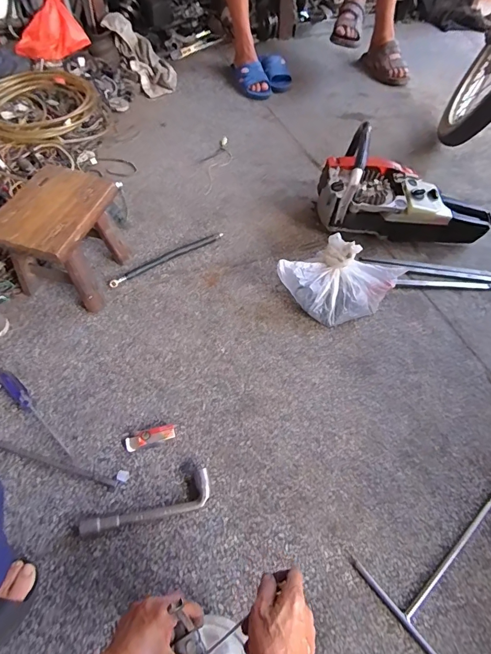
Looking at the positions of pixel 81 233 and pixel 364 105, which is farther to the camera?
pixel 364 105

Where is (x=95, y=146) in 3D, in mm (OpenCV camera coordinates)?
(-458, -549, 1165)

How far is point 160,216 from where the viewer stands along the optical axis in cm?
104.1

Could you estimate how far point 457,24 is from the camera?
188.4cm

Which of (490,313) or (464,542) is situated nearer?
(464,542)

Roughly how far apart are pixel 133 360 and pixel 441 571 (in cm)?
65.6

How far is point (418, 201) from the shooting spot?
3.036 feet

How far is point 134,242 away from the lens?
972mm

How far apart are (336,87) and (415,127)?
363mm

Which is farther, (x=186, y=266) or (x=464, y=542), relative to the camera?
(x=186, y=266)

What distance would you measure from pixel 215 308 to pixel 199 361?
0.460 ft

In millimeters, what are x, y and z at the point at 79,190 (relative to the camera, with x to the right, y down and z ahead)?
(-341, -281, 787)

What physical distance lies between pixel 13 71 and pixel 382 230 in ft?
4.29

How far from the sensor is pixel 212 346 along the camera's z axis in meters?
0.82

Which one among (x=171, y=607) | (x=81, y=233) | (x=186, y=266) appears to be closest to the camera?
(x=171, y=607)

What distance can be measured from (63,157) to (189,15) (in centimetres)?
91.7

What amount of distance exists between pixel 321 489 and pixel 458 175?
109.0 cm

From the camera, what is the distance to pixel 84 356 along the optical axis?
793mm

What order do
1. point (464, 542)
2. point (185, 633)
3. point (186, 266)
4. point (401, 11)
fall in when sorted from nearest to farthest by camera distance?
point (185, 633) → point (464, 542) → point (186, 266) → point (401, 11)

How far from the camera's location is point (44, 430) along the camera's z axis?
0.71 meters

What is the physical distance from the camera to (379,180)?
3.089 ft

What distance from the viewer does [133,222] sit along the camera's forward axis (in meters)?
1.02

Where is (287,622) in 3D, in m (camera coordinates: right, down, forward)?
(0.045, 0.313, 0.405)
